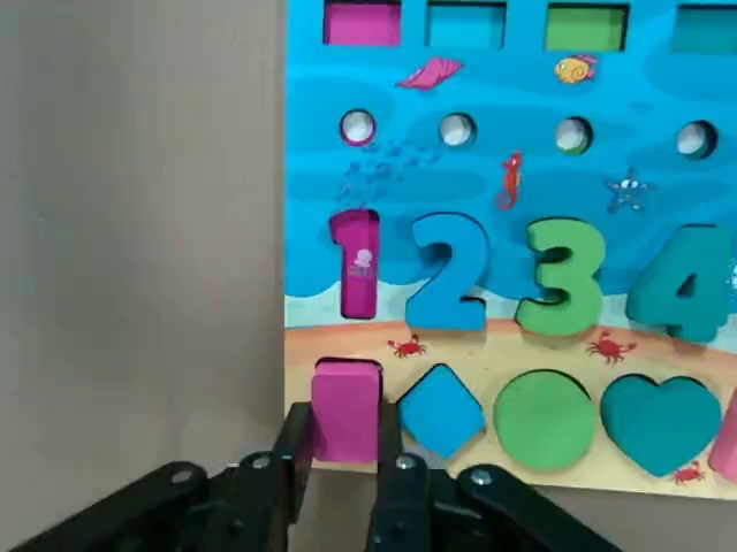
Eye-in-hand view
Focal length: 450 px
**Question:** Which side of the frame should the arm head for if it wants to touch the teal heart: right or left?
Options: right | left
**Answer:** right

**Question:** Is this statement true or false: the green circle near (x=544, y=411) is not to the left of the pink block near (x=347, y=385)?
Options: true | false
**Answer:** true

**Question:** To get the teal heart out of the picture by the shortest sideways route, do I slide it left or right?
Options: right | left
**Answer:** right

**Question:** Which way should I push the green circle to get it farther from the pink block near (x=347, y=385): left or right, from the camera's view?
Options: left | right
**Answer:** right

